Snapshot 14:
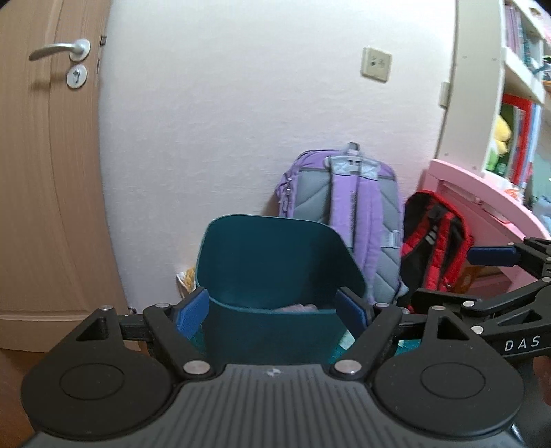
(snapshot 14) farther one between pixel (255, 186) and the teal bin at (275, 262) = pixel (255, 186)
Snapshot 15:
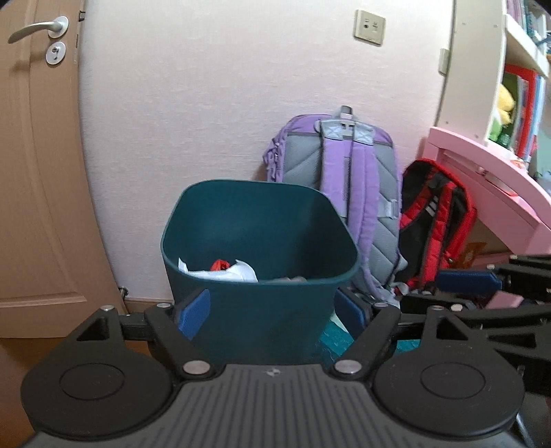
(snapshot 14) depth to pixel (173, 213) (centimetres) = 66.6
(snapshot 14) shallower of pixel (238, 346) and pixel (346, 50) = pixel (238, 346)
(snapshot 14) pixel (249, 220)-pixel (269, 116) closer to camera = pixel (249, 220)
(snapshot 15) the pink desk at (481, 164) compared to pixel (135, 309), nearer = pink desk at (481, 164)
